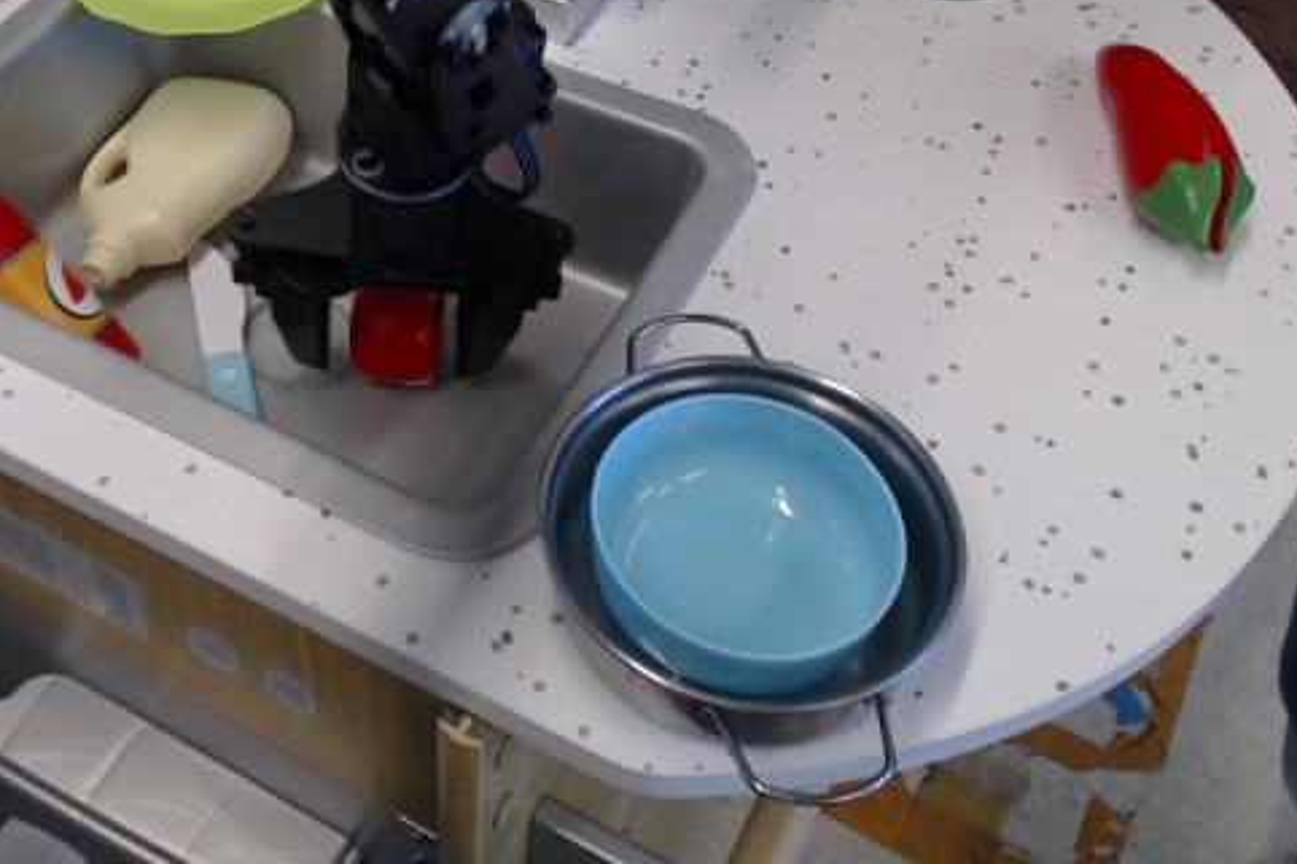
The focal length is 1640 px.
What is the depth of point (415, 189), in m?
0.435
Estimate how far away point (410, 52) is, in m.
0.375
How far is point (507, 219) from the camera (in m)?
0.486
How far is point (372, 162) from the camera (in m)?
0.439
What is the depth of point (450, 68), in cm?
38.2
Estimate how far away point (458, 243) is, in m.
0.480
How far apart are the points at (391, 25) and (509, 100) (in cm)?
6.4
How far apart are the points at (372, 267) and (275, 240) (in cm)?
3.4
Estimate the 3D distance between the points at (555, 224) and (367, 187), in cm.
7.4
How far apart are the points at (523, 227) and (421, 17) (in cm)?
13.1
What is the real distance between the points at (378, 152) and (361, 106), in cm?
1.5
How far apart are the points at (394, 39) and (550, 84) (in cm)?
7.2
